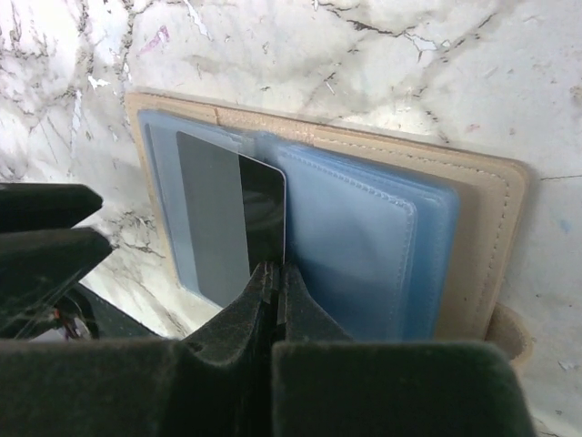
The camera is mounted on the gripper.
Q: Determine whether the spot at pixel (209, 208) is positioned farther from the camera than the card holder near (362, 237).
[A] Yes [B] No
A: [A]
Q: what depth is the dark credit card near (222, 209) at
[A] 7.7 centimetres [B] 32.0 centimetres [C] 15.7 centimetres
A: [C]
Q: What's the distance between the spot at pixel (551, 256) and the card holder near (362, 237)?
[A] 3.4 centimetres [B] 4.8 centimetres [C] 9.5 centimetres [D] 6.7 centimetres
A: [B]
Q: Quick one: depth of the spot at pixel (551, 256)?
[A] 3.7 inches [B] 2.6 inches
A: [A]
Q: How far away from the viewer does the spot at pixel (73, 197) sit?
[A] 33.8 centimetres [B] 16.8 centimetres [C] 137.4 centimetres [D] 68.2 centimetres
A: [B]
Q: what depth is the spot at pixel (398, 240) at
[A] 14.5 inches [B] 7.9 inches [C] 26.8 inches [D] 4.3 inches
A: [D]
